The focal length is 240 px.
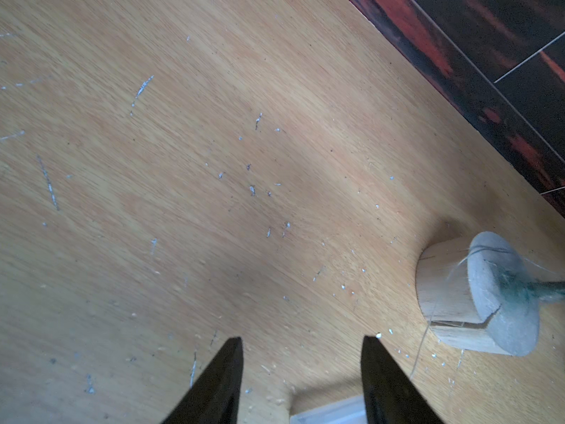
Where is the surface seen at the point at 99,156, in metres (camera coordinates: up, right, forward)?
(0.033, -0.114, 0.158)

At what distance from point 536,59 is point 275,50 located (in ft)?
1.10

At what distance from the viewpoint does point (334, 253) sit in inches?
7.75

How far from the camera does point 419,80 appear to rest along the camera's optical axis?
0.33 m

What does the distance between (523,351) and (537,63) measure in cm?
33.3

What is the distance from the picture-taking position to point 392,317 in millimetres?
198

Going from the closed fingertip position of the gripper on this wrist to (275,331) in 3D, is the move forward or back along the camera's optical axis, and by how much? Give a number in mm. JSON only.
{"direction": "forward", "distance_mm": 68}

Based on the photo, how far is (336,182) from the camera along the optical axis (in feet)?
0.72

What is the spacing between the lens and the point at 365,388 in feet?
0.22

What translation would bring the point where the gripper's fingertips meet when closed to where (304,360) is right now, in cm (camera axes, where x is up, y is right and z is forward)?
(-4.5, 0.9, 6.8)

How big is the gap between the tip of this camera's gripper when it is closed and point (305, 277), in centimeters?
8.8

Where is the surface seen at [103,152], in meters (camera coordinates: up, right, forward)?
(0.036, -0.113, 0.160)

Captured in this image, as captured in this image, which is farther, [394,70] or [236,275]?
[394,70]

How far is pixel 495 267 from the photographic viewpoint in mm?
192

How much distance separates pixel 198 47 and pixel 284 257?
0.600 feet

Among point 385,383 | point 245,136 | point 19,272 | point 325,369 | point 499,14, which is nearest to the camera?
point 385,383

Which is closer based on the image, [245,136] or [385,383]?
[385,383]

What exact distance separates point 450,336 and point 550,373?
18.7cm

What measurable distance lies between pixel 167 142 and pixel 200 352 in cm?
13.3

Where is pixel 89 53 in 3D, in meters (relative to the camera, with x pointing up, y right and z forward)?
(0.103, -0.133, 0.176)

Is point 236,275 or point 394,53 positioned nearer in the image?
point 236,275

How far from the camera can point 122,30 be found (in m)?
0.19

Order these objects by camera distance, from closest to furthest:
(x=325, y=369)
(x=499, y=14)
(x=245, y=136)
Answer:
(x=325, y=369) < (x=245, y=136) < (x=499, y=14)

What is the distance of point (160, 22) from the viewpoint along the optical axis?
205 mm

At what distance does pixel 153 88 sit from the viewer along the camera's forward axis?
18.5cm

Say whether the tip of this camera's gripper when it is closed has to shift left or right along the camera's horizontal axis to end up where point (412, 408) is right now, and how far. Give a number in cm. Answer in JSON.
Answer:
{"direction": "right", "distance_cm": 2.2}
